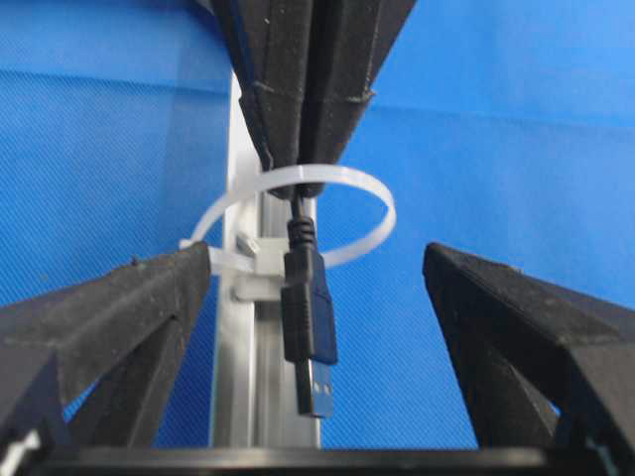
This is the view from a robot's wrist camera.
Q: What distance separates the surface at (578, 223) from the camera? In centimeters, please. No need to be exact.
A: The depth is 25 centimeters.
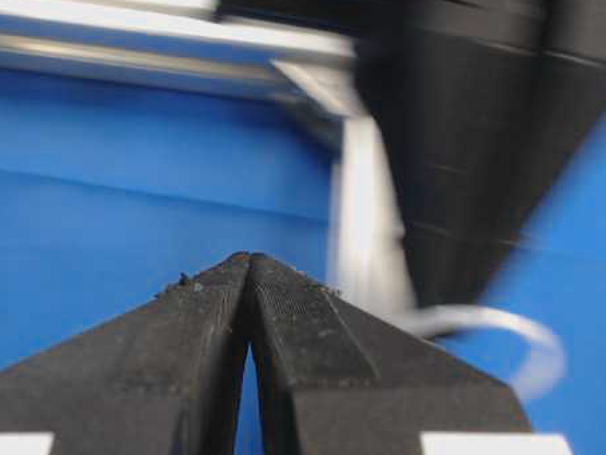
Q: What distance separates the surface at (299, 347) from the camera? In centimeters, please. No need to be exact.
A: The depth is 9 centimeters.
